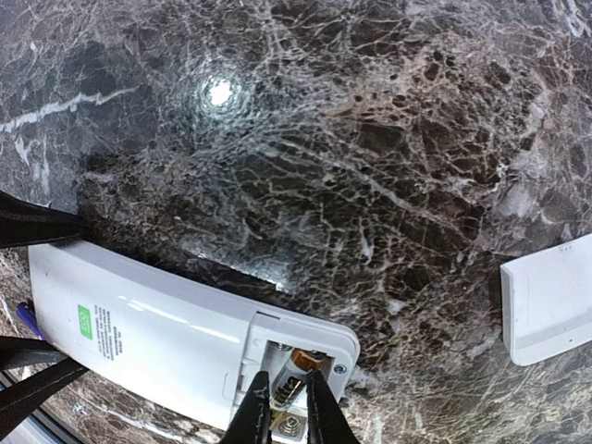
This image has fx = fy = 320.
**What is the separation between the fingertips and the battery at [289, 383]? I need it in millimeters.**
13 mm

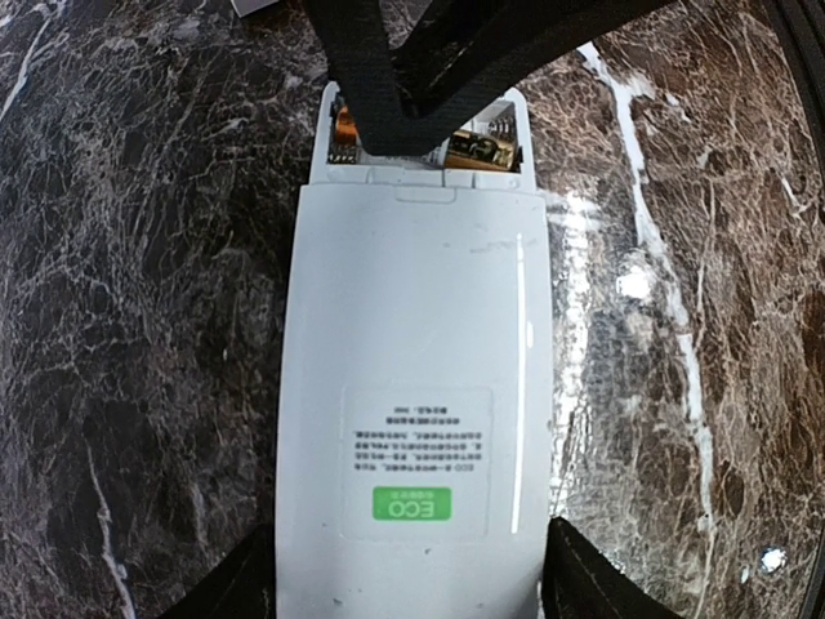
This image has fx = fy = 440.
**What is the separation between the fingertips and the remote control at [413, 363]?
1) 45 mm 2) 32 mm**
1) 45 mm

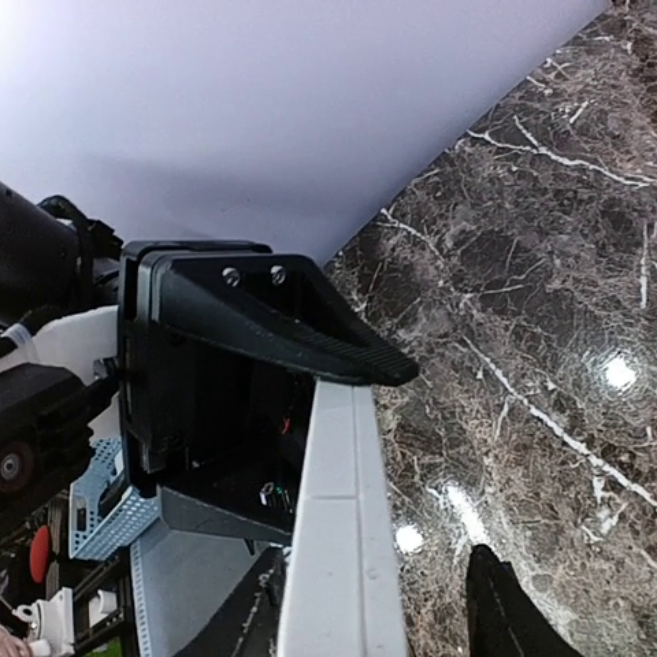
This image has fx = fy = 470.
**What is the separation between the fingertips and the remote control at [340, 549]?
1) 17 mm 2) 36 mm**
2) 36 mm

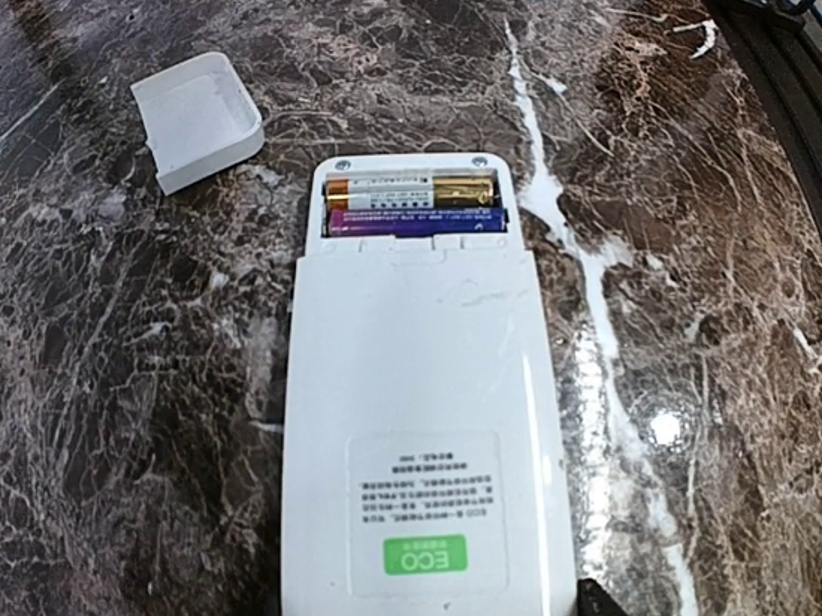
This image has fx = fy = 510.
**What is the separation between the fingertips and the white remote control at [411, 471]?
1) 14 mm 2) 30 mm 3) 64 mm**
2) 30 mm

